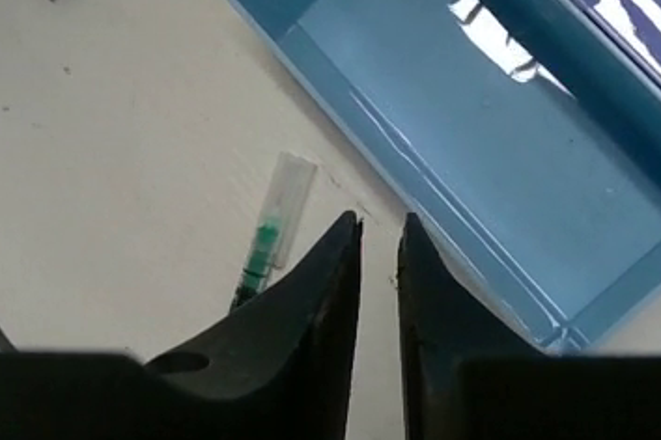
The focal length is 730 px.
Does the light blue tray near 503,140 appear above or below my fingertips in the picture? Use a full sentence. The light blue tray near 503,140 appears above the fingertips in the picture.
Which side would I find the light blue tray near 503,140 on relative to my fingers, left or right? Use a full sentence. To center on the light blue tray near 503,140, the arm must translate right.
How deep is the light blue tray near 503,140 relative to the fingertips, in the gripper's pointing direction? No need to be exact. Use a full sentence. The forward offset of the light blue tray near 503,140 from the gripper's fingertips along the gripper's axis is 0.09 m.
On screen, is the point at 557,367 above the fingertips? No.
